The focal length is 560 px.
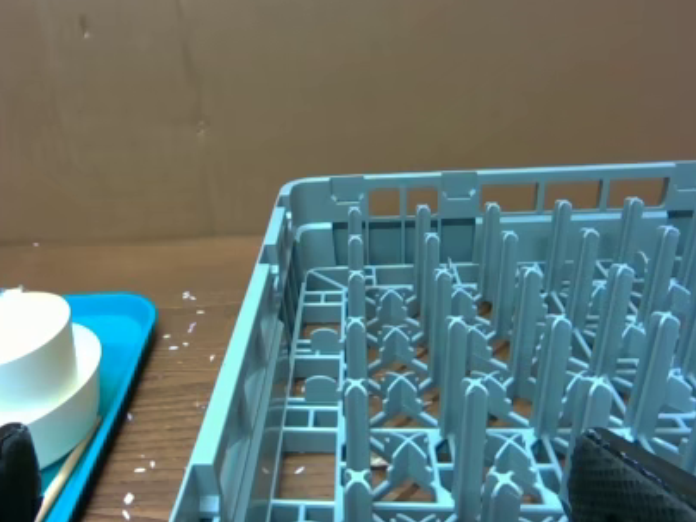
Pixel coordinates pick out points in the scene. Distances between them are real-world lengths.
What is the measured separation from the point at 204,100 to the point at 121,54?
94 millimetres

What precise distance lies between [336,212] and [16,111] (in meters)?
0.376

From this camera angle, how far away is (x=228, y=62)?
1.823 feet

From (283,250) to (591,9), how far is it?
40.1 cm

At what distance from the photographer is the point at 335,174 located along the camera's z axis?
615 millimetres

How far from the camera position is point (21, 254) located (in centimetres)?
61.5

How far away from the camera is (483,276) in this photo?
0.470m

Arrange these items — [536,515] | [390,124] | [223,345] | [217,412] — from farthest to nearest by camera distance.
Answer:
1. [390,124]
2. [223,345]
3. [536,515]
4. [217,412]

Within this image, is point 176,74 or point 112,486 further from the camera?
point 176,74

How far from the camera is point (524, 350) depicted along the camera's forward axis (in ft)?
1.171

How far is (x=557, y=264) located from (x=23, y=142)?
0.557m

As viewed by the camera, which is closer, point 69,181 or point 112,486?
point 112,486

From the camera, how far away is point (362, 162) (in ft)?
2.001

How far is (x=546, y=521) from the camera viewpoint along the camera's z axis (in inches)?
10.55

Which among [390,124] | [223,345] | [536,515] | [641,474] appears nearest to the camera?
[641,474]

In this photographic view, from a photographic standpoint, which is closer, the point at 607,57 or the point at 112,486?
the point at 112,486

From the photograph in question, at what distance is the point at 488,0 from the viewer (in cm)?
54.2

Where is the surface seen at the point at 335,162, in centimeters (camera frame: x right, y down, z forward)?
(-1.5, -10.7, 60.9)

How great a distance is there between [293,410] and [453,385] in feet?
0.359

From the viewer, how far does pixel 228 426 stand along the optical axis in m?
0.192

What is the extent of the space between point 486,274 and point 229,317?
8.58 inches

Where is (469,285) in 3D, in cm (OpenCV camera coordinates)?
(10.3, 2.0, 49.0)

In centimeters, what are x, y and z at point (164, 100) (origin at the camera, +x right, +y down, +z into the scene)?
(-19.3, -16.9, 57.0)
